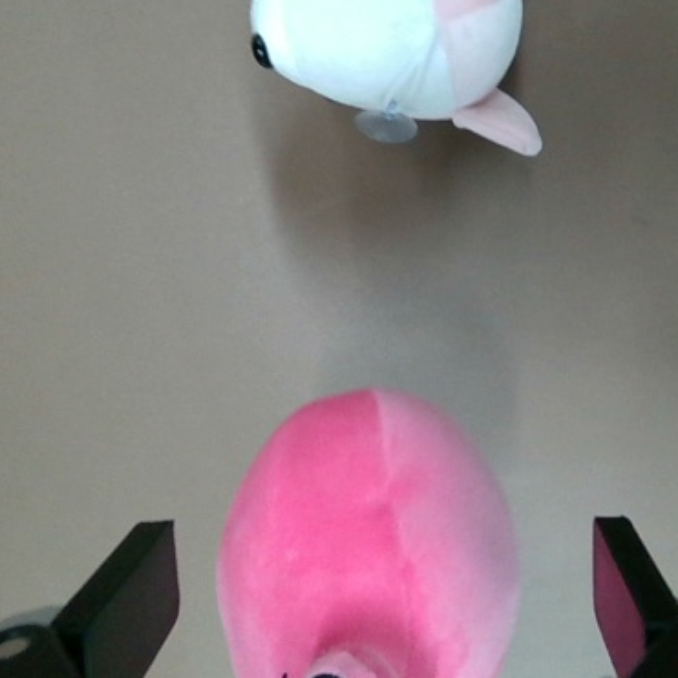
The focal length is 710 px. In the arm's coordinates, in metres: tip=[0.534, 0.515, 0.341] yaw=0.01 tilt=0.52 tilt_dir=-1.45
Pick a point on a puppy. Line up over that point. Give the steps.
Puppy: pixel (391, 4)
Where the gripper would land: (374, 43)
Gap right in the image ≈ 0.009 m
Gap up in the image ≈ 0.069 m
Image right, in the arm's axes = (cos(yaw), sin(yaw)) = (cos(0.01), sin(0.01)) = (1.000, 0.010)
Image up, in the arm's axes = (-sin(yaw), cos(yaw)) = (-0.010, 1.000)
Move = gap right × image right + gap up × image up = 0.009 × (1.000, 0.010) + 0.069 × (-0.010, 1.000) = (0.008, 0.069) m
Goal = tip + move = (0.534, 0.515) + (0.008, 0.069) = (0.542, 0.584) m
Length of the move = √(0.008² + 0.069²) = 0.069 m
Lined up before the move (within 0.02 m)? 0.069 ≥ 0.02, so no
